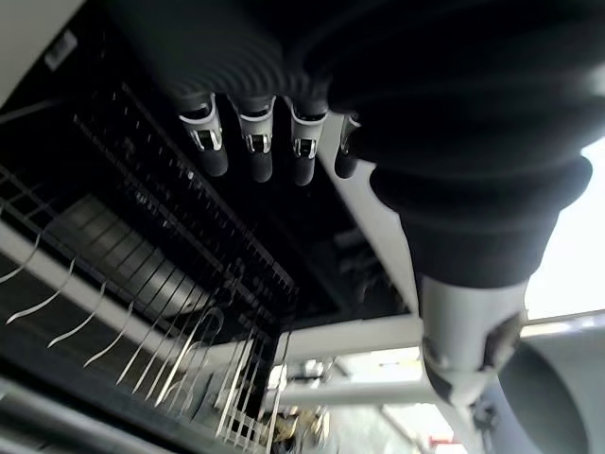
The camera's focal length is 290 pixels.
estimated depth of pixel (518,149) (inches) ... 2.0
pixel (246,128) distance from lens (inches) ... 6.1
Distance (pixel (233,75), pixel (243,35)) (inches) ... 0.6
farther of pixel (437,347) and pixel (408,205) ... pixel (437,347)
